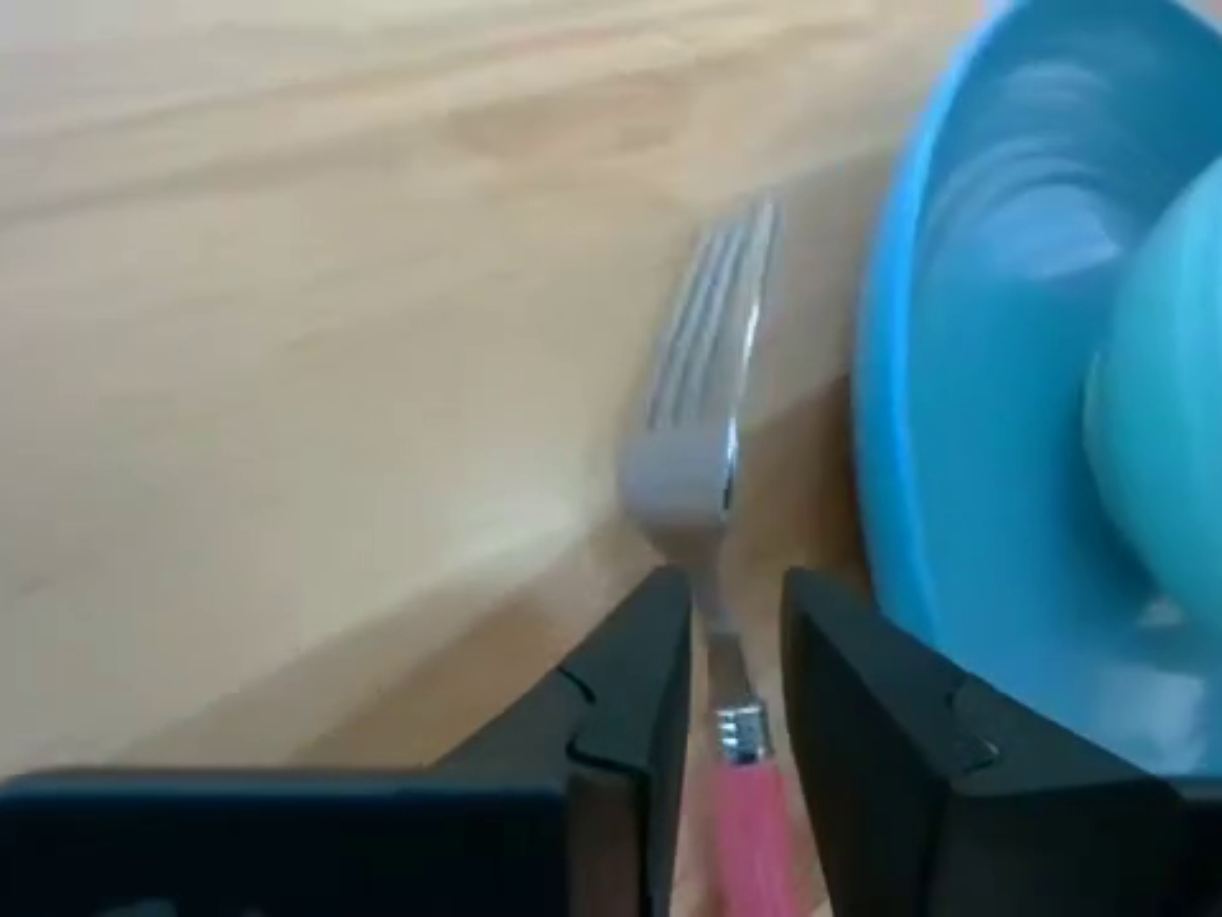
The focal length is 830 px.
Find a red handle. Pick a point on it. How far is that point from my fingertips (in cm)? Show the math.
Where the fingertips would meet: at (749, 611), depth ≈ 11.0 cm
Red handle: at (754, 829), depth ≈ 14.3 cm
Forward = object depth - fingertip depth = 14.3 - 11.0 = 3.3 cm
Right of the fingertips ≈ 0.4 cm
Down from the fingertips ≈ 4.4 cm
Straight-line distance = √(forward² + right² + down²) = √(3.3² + 0.4² + 4.4²) = 5.5 cm
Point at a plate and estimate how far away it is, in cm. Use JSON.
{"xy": [1101, 98], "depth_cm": 21.7}
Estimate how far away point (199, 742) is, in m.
0.109
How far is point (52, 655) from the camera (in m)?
0.102
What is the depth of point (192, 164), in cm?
11.7
